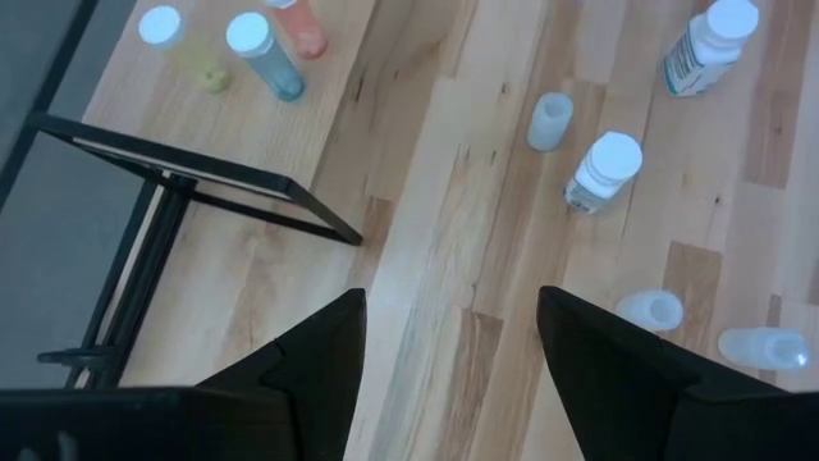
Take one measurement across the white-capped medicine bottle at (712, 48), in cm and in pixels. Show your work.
True span ≈ 5.2 cm
Edge pixels: (688, 24), (730, 66)
Span in pixels = √((730 - 688)² + (66 - 24)²) = 59 px
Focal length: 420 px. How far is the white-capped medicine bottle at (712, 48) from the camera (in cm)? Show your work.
Distance from the camera = focal length · true span / span in pixels = 420 · 5.2 / 59 = 37.0 cm
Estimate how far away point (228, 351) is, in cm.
42.0
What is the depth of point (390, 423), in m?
0.388
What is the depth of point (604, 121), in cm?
42.2
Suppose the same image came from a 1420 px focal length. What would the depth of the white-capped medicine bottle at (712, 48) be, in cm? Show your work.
Distance from the camera = focal length · true span / span in pixels = 1420 · 5.2 / 59 = 125.2 cm
